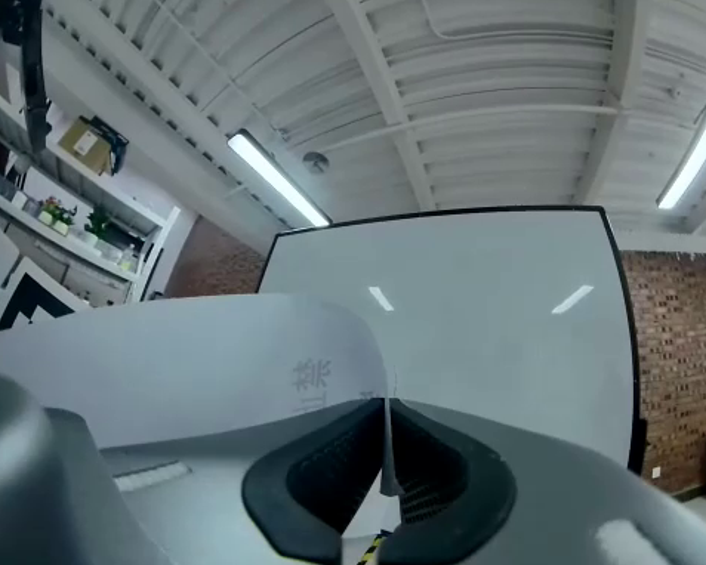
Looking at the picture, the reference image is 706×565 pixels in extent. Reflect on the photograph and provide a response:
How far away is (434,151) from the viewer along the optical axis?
5.374 ft

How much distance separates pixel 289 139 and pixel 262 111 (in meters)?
0.34

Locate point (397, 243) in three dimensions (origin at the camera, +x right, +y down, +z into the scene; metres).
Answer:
(0.134, -0.121, 0.665)

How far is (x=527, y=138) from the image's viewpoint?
121.4cm

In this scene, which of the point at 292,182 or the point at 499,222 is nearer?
the point at 499,222

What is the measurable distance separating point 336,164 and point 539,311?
2068mm

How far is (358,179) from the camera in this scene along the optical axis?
83.09 inches

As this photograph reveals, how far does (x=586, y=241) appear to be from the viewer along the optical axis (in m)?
0.39

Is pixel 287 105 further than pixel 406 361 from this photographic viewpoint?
Yes

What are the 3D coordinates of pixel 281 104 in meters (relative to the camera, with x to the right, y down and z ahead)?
(-0.596, -1.403, 1.491)

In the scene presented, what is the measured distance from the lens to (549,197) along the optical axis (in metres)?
1.60

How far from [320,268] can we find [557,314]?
2.303 ft

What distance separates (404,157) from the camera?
5.159 feet

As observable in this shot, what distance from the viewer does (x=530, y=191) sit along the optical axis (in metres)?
1.65

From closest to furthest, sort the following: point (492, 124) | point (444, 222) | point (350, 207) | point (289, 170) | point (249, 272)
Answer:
point (444, 222) < point (492, 124) < point (289, 170) < point (350, 207) < point (249, 272)

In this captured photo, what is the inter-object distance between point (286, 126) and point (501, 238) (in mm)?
1957

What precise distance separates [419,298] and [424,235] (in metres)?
0.20

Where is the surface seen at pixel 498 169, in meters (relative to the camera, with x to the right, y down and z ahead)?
(1.230, -1.007, 1.578)

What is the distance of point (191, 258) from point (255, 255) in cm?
271.0

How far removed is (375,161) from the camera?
1867mm

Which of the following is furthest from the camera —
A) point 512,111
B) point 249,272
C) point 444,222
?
point 249,272

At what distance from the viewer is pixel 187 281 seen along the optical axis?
5012mm

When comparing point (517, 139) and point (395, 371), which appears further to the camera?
point (517, 139)
